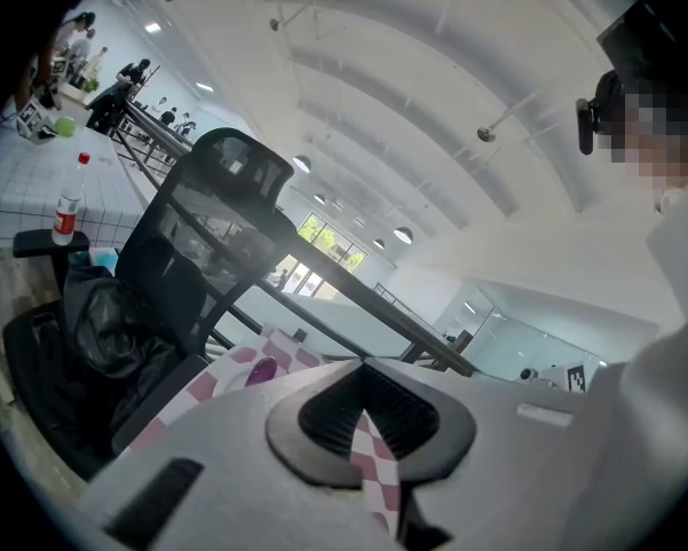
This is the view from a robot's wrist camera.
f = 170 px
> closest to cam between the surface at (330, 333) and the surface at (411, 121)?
surface at (330, 333)
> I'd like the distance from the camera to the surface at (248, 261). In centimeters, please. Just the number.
45.7
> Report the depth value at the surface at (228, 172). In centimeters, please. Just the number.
40.1
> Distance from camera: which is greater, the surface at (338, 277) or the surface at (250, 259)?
surface at (338, 277)
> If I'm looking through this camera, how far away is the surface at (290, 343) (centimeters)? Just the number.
52.5
